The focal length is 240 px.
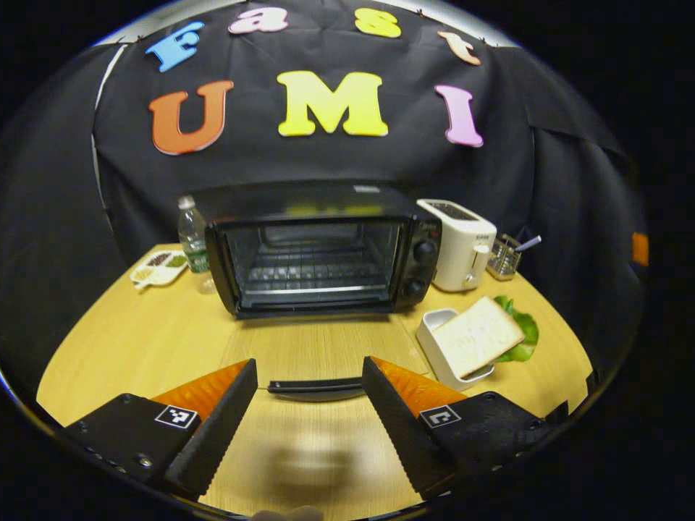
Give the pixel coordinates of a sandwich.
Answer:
[478, 337]

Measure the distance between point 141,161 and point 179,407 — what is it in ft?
2.736

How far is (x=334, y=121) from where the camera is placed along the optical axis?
56.7 cm

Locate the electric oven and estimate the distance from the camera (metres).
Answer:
(316,249), 0.484 metres

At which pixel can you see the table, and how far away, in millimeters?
(142, 347), 233 millimeters

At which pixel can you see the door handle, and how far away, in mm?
(316,388), 222 mm

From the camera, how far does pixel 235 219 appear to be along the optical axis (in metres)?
0.254

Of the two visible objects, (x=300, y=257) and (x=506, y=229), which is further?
(x=506, y=229)

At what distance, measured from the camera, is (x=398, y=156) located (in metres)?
0.638

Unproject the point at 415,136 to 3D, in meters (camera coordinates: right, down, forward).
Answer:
(0.233, -0.443, 0.614)

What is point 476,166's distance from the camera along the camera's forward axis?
0.672m

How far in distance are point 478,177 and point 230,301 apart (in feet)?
2.828

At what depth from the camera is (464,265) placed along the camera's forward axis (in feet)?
1.299

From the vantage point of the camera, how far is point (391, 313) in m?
0.372

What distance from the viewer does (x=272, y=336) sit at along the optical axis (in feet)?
1.020

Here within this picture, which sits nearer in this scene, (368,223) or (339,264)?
(368,223)

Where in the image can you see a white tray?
[431,324]

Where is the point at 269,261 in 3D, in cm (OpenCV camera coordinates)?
(-15.0, 0.2, 42.9)

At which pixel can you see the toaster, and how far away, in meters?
(460, 242), 0.375 meters

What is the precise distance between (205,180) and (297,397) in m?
0.680

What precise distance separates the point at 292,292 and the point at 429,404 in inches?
11.95

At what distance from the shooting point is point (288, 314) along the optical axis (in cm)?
33.2

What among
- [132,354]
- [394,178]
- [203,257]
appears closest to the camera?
[132,354]
